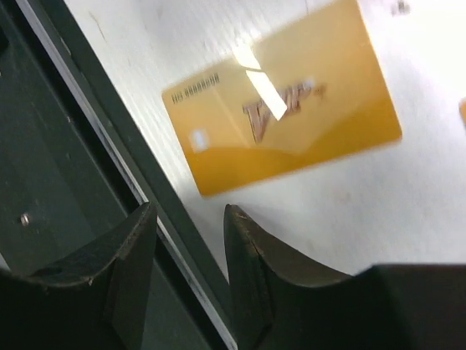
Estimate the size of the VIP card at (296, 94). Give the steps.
Actual size ≈ 8.5 cm
Edge pixels: (177, 137), (379, 65)
Size in pixels = √((379 − 177)² + (137 − 65)²) = 214 px
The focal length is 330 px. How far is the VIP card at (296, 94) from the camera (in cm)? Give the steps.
Distance = focal length × actual size ÷ size in pixels = 330 × 8.5 ÷ 214 = 13.1 cm
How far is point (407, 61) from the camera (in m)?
0.107
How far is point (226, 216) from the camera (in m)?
0.143
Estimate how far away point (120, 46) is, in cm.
15.6
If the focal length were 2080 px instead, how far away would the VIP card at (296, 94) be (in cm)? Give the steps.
Distance = focal length × actual size ÷ size in pixels = 2080 × 8.5 ÷ 214 = 82.6 cm
